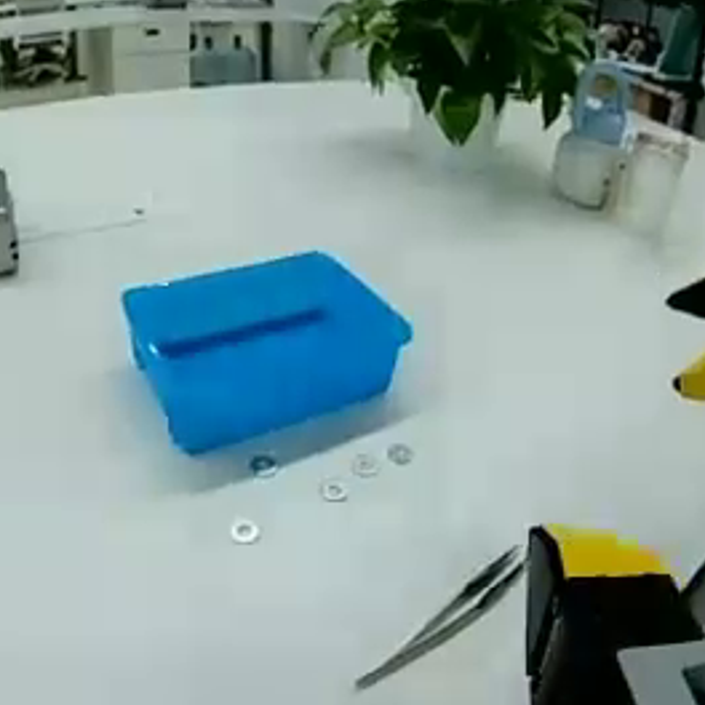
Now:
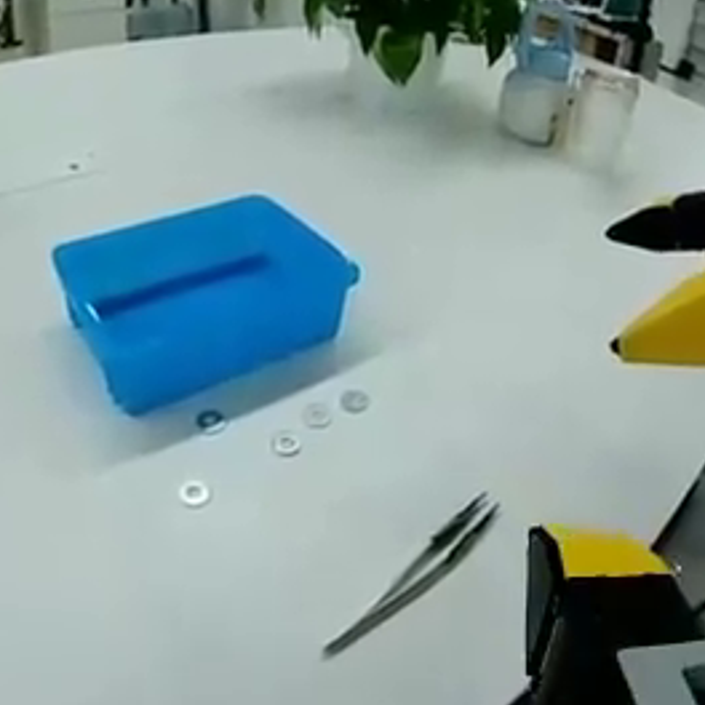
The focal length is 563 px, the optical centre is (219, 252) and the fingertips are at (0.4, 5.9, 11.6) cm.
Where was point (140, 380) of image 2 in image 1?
[199, 422]
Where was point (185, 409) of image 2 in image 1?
[240, 452]
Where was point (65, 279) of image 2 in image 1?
[133, 321]
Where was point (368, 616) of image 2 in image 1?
[400, 654]
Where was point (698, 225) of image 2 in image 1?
out of view
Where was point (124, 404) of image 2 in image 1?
[183, 444]
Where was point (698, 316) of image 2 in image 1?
out of view
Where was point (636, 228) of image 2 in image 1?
[694, 297]
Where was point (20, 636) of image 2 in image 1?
[63, 656]
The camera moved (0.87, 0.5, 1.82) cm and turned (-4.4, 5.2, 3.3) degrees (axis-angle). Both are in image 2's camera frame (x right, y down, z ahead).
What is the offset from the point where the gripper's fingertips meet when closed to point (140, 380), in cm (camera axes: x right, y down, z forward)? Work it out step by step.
Match in image 1: (199, 422)
Lens distortion: too large to triangulate
Depth ≈ 29.4 cm
Right of the camera = (x − centre x) × depth ÷ focal length = (140 − 219) × 29.4 ÷ 563 = -4.1 cm
Down from the camera = (y − centre y) × depth ÷ focal length = (380 − 252) × 29.4 ÷ 563 = 6.7 cm
From the fingertips = (right, down, depth) − fingertips = (-4.1, 6.7, 29.4) − (0.4, 5.9, 11.6) = (-4.5, 0.8, 17.8) cm
Between the fingers? no
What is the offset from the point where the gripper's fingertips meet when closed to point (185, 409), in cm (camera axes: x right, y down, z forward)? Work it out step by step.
Match in image 1: (240, 452)
Lens distortion: too large to triangulate
Depth ≈ 31.6 cm
Right of the camera ≈ -2.0 cm
Down from the camera ≈ 9.1 cm
From the fingertips = (right, down, depth) − fingertips = (-2.0, 9.1, 31.6) − (0.4, 5.9, 11.6) = (-2.4, 3.2, 20.0) cm
Between the fingers? no
